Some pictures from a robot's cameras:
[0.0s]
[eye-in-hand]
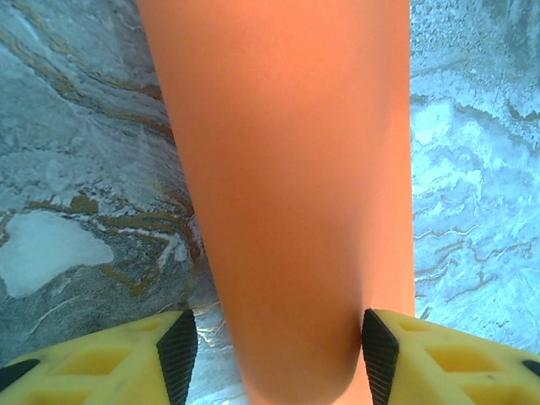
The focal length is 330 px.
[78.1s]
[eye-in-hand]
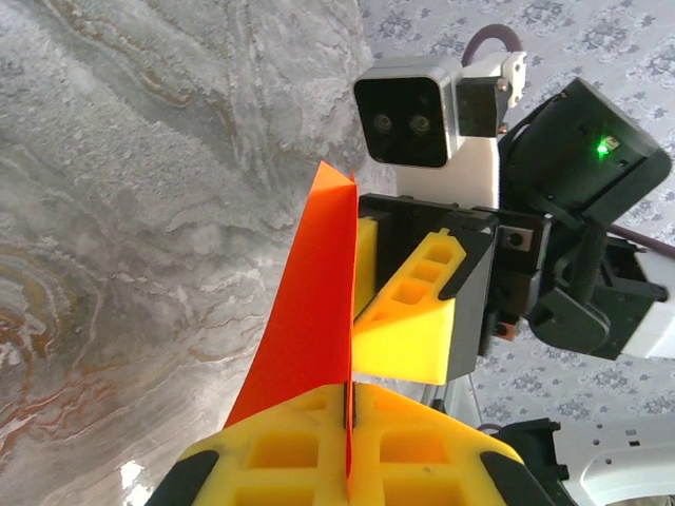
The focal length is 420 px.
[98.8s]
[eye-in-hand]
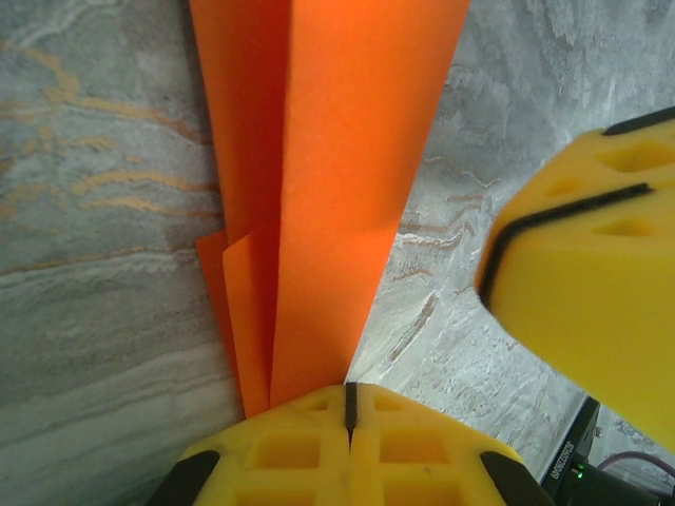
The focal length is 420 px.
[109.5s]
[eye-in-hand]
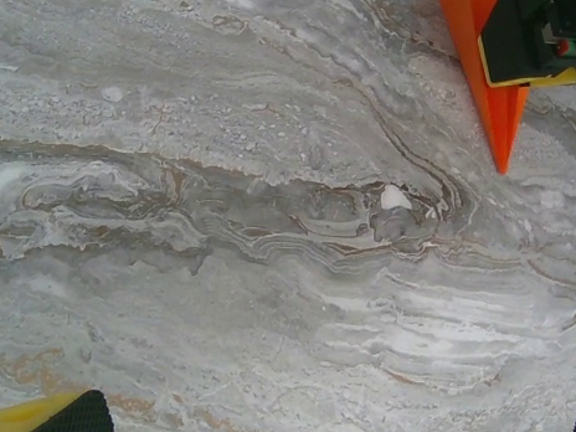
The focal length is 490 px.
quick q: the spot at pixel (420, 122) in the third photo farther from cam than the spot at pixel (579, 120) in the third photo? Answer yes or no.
no
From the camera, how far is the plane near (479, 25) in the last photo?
33.5 centimetres
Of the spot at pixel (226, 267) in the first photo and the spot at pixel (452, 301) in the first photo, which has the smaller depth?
the spot at pixel (226, 267) in the first photo
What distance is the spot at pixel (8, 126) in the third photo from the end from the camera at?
15.0 centimetres
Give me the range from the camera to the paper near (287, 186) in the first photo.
7.8 centimetres
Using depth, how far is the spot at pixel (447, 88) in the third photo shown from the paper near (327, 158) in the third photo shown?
5.8 centimetres
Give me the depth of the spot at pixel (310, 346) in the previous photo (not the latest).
7.6 centimetres
